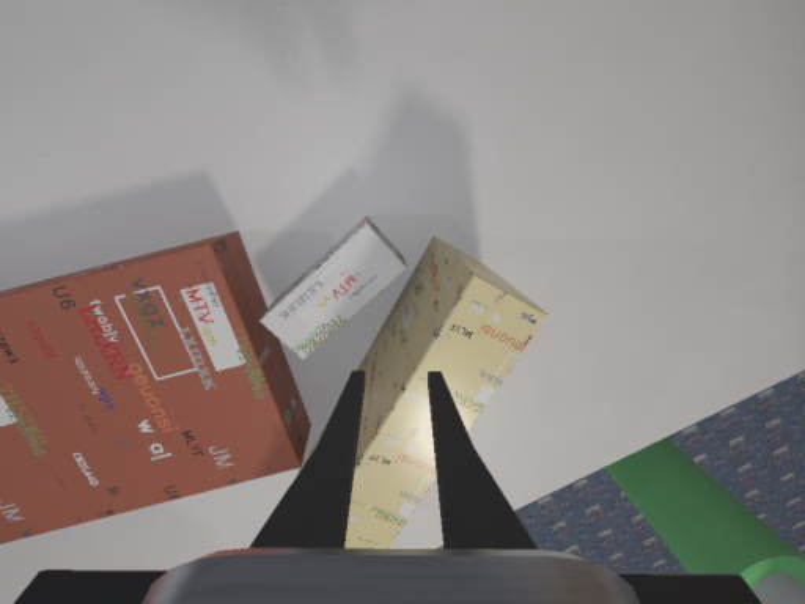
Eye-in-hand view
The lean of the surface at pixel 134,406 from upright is 90°.
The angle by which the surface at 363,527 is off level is 0°.
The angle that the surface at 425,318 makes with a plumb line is 0°.
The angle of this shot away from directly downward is 19°.
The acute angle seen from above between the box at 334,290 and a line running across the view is 41°.
